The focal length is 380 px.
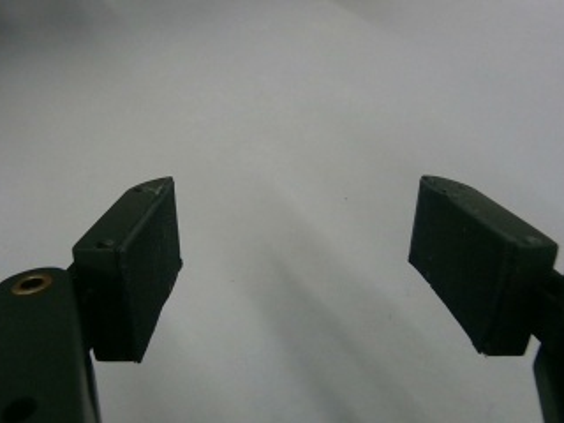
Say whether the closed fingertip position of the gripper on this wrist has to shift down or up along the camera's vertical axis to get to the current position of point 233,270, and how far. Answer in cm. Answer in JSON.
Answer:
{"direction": "down", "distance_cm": 2.0}

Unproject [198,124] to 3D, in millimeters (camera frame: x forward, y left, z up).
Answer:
(212, 47, 49)

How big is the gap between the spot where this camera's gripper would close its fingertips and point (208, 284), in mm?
71

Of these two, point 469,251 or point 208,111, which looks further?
point 208,111

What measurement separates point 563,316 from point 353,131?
6.00 inches

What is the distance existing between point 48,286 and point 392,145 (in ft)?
0.574

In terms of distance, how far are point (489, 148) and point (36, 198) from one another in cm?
23.4

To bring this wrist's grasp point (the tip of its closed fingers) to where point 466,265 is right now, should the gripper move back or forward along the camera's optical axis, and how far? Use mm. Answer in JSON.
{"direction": "back", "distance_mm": 27}

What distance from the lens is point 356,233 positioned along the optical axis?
178 mm

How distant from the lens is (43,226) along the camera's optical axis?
0.598 ft

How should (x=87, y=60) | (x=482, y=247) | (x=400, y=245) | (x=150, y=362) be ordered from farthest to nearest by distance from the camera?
(x=87, y=60) → (x=400, y=245) → (x=150, y=362) → (x=482, y=247)

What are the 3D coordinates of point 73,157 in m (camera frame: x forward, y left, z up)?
(0.202, 0.113, 0.029)

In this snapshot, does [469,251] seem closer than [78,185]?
Yes

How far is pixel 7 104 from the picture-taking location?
222 mm

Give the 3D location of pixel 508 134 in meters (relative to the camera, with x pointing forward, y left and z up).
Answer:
(0.205, -0.119, 0.040)

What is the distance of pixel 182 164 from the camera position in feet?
0.652

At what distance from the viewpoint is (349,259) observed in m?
0.172

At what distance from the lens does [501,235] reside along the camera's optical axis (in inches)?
2.97

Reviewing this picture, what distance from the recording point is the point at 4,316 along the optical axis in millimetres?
60

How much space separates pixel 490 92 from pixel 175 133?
179mm

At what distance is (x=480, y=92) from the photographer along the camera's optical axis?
0.220m

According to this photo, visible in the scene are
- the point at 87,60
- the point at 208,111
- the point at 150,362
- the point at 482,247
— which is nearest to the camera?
the point at 482,247

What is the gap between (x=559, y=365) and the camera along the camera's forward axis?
68mm

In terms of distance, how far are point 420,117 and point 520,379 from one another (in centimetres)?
13.3

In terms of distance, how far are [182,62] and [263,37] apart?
55 millimetres

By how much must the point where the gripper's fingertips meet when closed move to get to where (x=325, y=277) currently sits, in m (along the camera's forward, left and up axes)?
(0.055, -0.014, -0.022)

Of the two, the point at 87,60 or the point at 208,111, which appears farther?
the point at 87,60
